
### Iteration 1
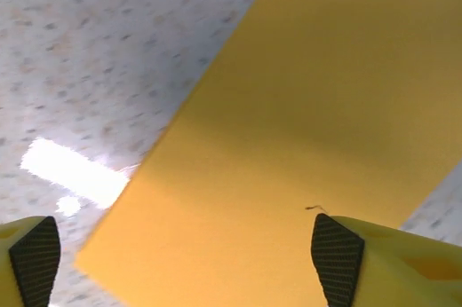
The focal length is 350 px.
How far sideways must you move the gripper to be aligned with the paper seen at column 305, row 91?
Approximately 1.8 in right.

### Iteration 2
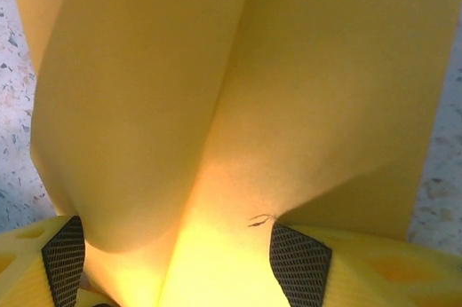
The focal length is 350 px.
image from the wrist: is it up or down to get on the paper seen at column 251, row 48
Should be up.

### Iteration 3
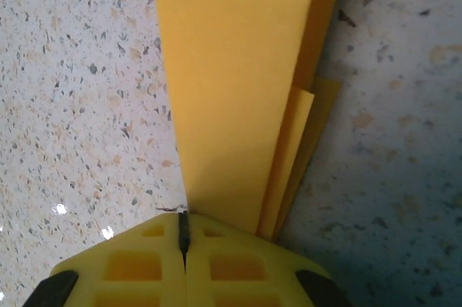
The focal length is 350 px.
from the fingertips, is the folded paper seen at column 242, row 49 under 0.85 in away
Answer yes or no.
no
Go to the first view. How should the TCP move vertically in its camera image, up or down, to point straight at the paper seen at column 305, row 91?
The gripper should go up.
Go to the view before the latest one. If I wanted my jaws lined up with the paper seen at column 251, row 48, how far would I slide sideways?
About 0.5 in right, I think.
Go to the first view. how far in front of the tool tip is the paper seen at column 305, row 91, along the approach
2.0 in along the approach axis.
